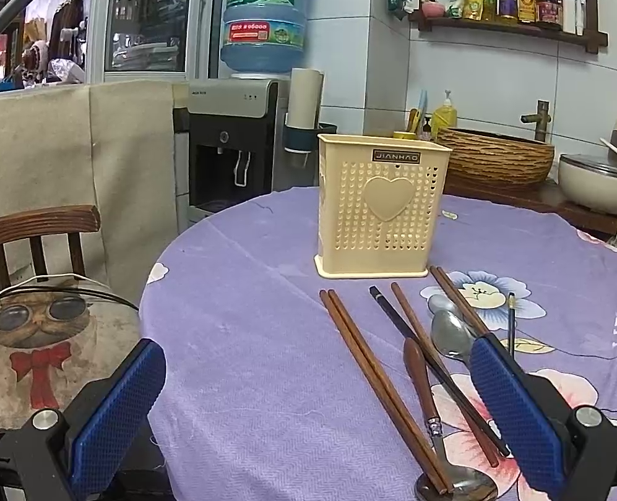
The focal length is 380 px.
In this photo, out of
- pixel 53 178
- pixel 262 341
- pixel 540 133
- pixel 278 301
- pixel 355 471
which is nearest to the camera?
pixel 355 471

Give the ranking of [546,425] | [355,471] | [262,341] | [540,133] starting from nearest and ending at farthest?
[546,425] → [355,471] → [262,341] → [540,133]

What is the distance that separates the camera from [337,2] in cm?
102.0

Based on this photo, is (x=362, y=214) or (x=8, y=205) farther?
(x=8, y=205)

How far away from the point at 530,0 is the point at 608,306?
1.184m

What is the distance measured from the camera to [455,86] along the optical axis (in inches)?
50.35

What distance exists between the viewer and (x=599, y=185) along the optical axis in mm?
749

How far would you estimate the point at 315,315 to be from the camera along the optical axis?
0.356m

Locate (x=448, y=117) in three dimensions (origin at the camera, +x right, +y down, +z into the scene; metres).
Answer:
(0.519, -0.487, 1.275)

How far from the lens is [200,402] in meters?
0.242

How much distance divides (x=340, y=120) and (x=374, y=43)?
28.1cm

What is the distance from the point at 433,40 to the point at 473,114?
1.096 ft

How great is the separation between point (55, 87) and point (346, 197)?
2.757 feet

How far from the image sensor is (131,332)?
47.5 centimetres

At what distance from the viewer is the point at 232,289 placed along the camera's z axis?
393 mm

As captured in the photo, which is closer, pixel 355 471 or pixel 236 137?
pixel 355 471

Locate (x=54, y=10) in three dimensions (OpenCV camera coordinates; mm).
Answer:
(-1974, -1798, 1980)

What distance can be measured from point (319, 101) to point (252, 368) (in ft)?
2.828

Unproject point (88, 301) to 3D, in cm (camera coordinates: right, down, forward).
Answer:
(-34.8, 8.4, 52.6)

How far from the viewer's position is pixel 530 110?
115.6 cm

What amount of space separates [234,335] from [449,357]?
0.607ft

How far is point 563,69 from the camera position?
1.036 metres

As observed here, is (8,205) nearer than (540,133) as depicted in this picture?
Yes
